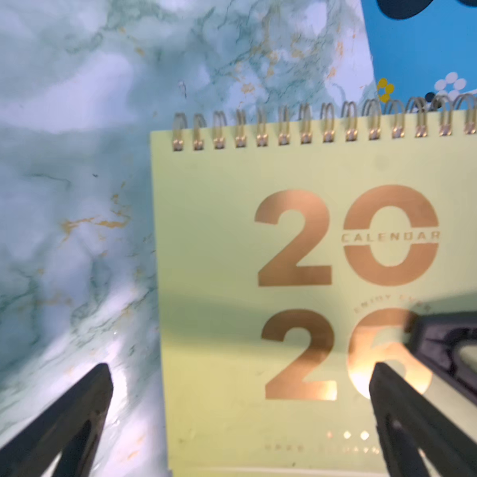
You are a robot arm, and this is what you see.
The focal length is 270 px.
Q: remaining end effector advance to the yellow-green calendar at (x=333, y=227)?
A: 3.0 centimetres
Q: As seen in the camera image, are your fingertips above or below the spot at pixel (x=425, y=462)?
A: Above
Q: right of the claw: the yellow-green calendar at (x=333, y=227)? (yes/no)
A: Yes
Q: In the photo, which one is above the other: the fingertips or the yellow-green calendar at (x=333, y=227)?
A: The yellow-green calendar at (x=333, y=227)
